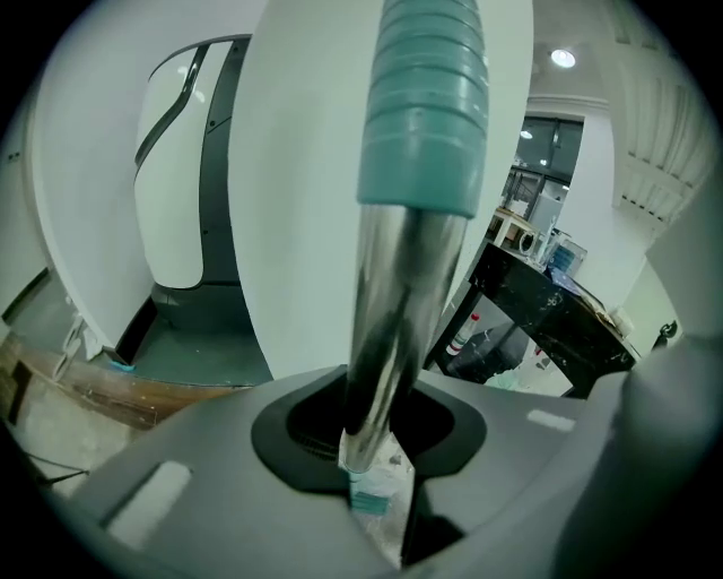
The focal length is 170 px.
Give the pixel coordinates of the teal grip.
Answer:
[425, 102]

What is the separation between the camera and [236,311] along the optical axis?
53.0cm

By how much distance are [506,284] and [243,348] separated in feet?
3.058

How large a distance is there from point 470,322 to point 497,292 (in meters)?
0.222

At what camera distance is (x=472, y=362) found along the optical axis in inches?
26.38

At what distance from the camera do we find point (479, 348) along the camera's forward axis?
0.744 m

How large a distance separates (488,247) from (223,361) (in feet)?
3.291

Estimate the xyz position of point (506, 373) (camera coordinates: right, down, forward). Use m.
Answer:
(0.504, 0.322, 0.459)

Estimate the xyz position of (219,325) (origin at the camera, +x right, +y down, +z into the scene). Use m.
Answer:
(-0.563, 0.163, 0.537)

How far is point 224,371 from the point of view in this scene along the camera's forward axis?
47.9cm

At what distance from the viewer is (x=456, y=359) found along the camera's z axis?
0.681m

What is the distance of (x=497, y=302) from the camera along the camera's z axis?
425 millimetres

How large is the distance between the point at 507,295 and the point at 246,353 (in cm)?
90.8

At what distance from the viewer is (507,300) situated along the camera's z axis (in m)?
0.395

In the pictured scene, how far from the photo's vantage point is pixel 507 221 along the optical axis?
1186 millimetres
